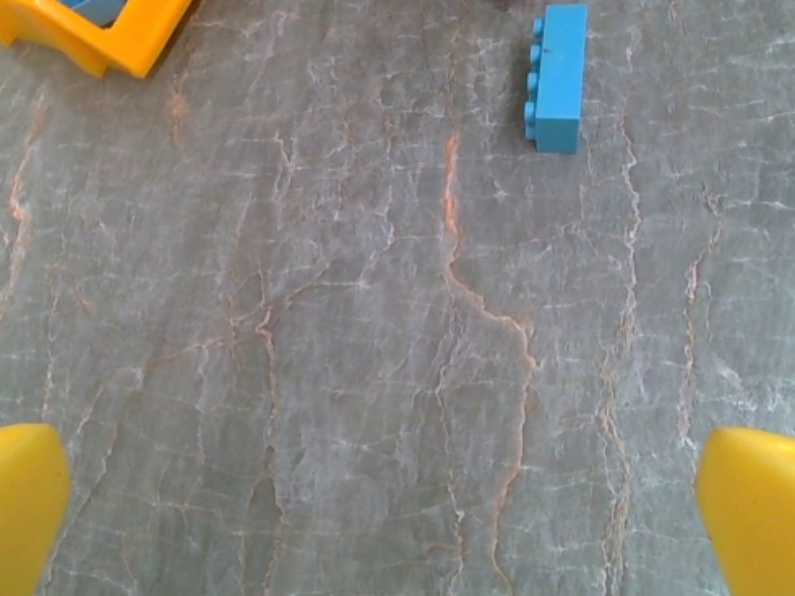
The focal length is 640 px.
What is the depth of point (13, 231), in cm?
37.3
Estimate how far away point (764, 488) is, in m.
0.079
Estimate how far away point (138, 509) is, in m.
0.288
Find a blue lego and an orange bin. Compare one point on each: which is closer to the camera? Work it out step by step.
Blue lego: pixel (557, 77), depth ≈ 28.9 cm
Orange bin: pixel (41, 15), depth ≈ 33.8 cm
Compare the depths: 28.9 < 33.8
Closer: blue lego
